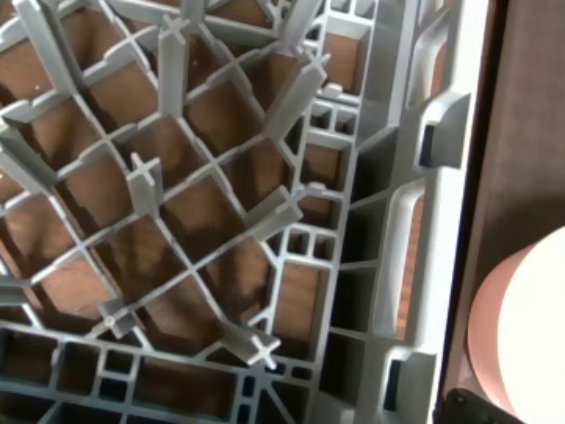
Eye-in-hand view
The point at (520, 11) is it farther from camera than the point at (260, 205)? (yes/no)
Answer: Yes
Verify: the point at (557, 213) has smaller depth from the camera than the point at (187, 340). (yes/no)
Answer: No
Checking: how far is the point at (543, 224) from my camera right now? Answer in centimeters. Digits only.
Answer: 30.4
